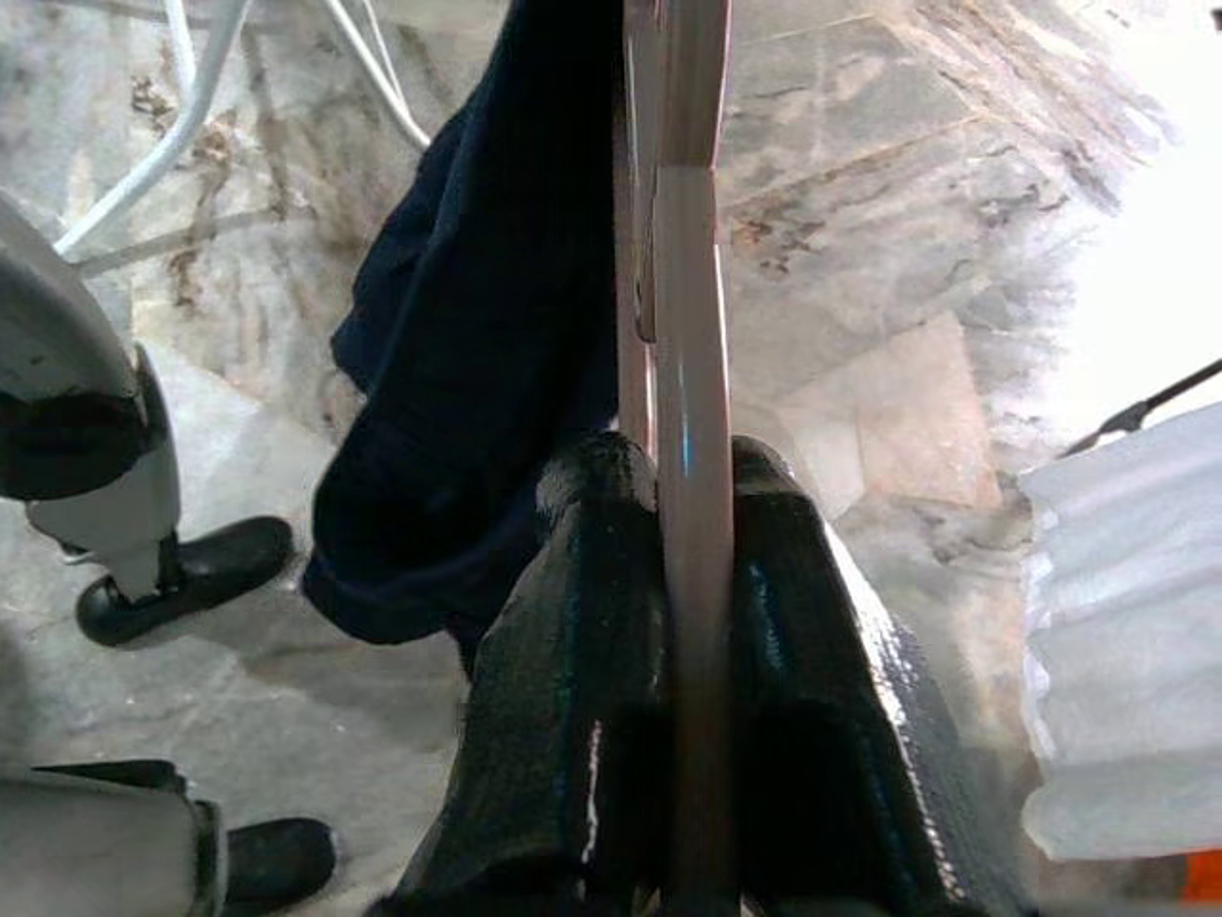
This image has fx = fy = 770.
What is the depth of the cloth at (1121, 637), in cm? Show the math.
Physical size ≈ 41.5 cm
Edge pixels: (1121, 440), (1121, 856)
Size in pixels = 856 - 440 = 416 px
Depth = focal length × physical size / size in pixels = 770 × 41.5 / 416 = 76.8 cm
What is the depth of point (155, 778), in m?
0.376
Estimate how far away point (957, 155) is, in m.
1.359
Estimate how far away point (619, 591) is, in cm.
6.1
